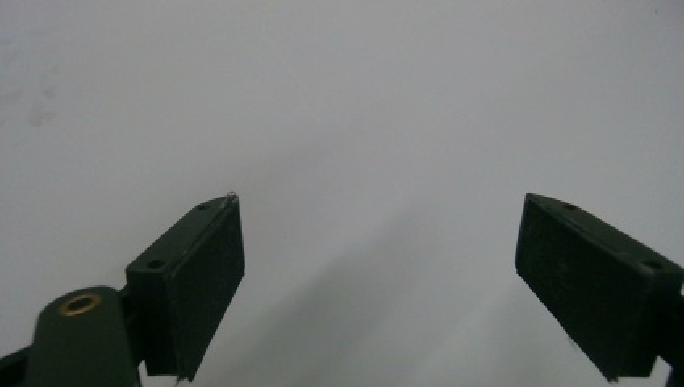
Input: Between point 286,76 and point 250,276, what's closest to the camera?
Output: point 250,276
Input: How far into the scene is point 299,47, counting from the camera?
Output: roughly 24 cm
Input: From the camera's point of view, is point 215,260 more than 10 cm away? Reply YES or NO.
Output: NO
Input: Which has the larger depth value, point 513,366 or point 415,253?
Output: point 415,253
Input: Measure how far point 513,366 and point 286,76 are from each other.
Output: roughly 19 cm
